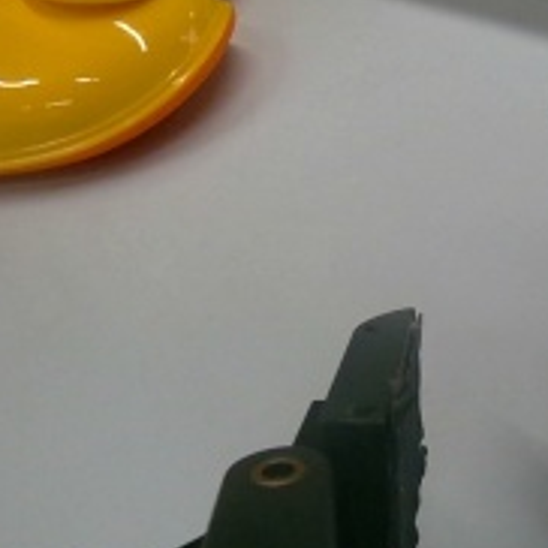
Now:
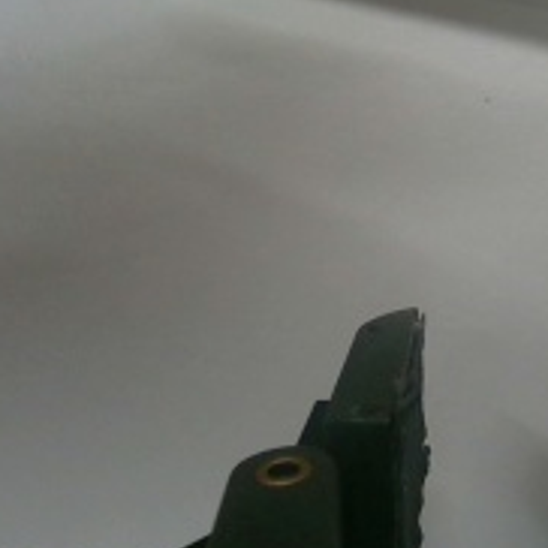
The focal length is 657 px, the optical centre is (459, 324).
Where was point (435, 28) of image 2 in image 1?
[499, 31]
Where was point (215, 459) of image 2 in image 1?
hidden
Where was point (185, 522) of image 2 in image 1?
hidden
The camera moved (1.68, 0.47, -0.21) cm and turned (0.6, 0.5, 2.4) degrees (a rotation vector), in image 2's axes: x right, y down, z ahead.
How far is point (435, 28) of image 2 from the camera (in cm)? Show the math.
Same point in image 1: (499, 31)
Lens distortion: small
Corrected for the turn = (499, 31) rotated by (-0.6, -0.5, -2.4) degrees = (481, 38)
Disparity in x = 481 - 435 = 46 px
Pixels from centre = 481 - 459 = 22 px
Depth = (focal length * move right - pixels from centre * move ahead) / disparity = (657 * 1.68 - 22 * (-0.21)) / 46 = (1103.76 - (-4.62)) / 46 = 1108.38 / 46 = 24.1 cm
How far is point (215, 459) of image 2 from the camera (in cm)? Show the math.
Same point in image 1: hidden, so can't triangulate
Depth by eye ≈ 14.5 cm
